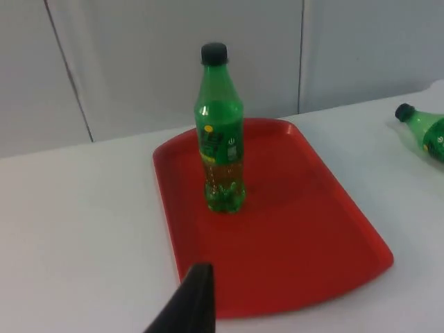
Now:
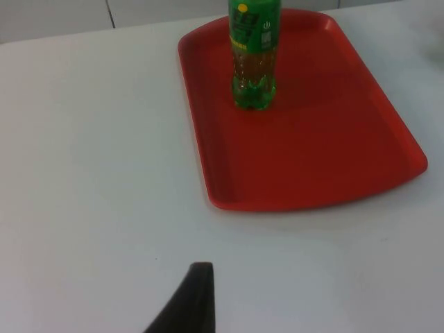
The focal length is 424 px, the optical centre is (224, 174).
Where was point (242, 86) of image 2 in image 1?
[214, 192]
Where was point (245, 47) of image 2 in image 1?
[213, 160]
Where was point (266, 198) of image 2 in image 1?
[243, 303]
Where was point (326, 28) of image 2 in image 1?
[288, 132]
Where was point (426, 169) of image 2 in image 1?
[393, 263]
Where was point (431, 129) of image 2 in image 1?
[392, 222]
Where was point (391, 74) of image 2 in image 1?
[351, 172]
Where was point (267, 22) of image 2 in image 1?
[231, 139]
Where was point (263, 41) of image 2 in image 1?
[230, 154]
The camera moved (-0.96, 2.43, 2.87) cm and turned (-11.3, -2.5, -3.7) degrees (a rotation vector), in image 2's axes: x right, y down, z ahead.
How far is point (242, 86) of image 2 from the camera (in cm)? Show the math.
Same point in image 1: (214, 192)
Lens distortion: small
With the camera's turn undone = (214, 192) rotated by (11.3, 2.5, 3.7) degrees = (234, 108)
Disparity in y = 108 - 86 = 22 px
Pixels from centre = 108 - 174 = -66 px
Depth = (focal length * move down - pixels from centre * move ahead) / disparity = (424 * 2.43 - (-66) * 2.87) / 22 = (1030.32 - (-189.42)) / 22 = 1219.74 / 22 = 55.4 cm
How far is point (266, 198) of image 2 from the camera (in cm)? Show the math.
Same point in image 1: (243, 303)
Lens distortion: small
With the camera's turn undone = (243, 303) rotated by (11.3, 2.5, 3.7) degrees = (255, 217)
Disparity in y = 217 - 198 = 19 px
Pixels from centre = 217 - 174 = 43 px
Depth = (focal length * move down - pixels from centre * move ahead) / disparity = (424 * 2.43 - 43 * 2.87) / 19 = (1030.32 - 123.41) / 19 = 906.91 / 19 = 47.7 cm
